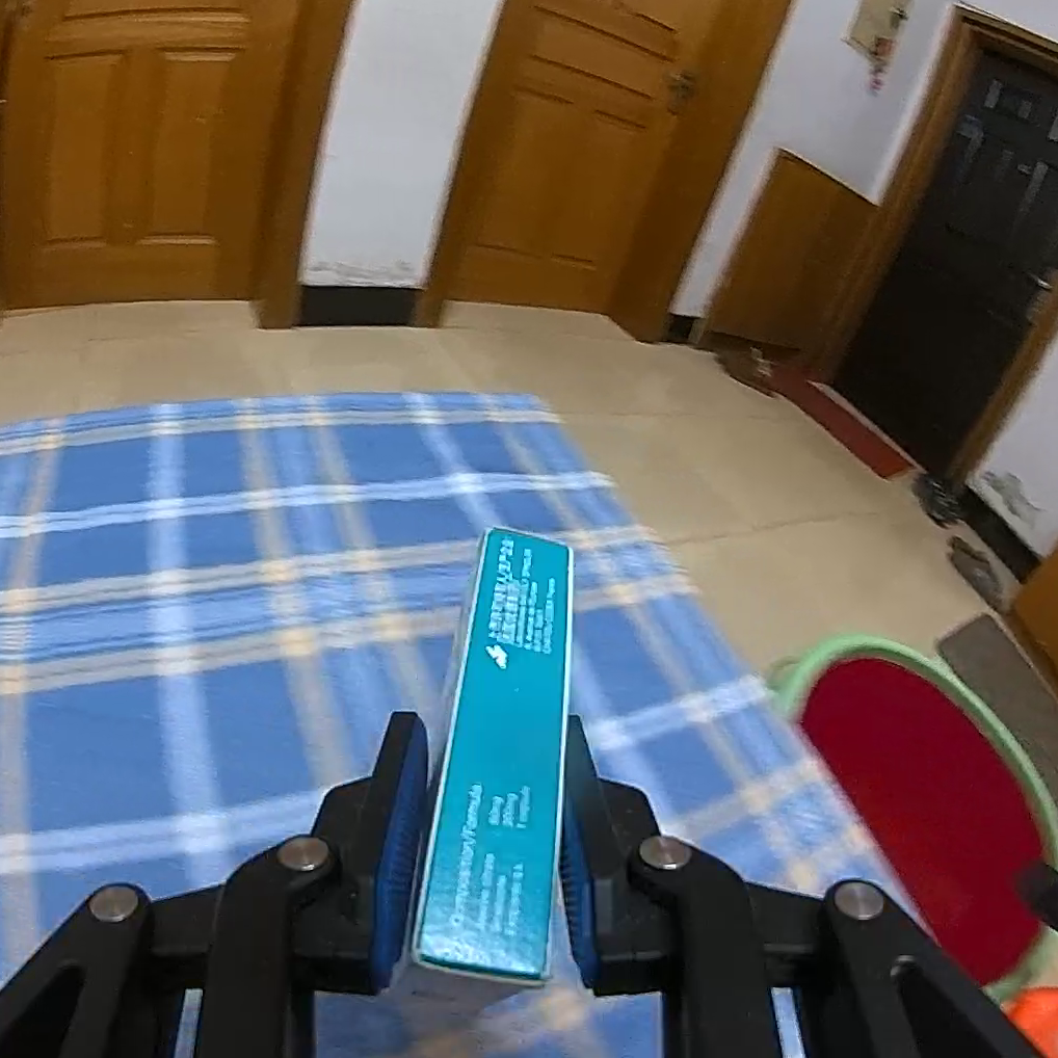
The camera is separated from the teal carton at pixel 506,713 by 10 centimeters.
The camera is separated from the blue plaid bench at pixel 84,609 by 21 centimeters.
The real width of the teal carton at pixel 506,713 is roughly 2 centimeters.
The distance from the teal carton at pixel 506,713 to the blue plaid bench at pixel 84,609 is 19 centimeters.
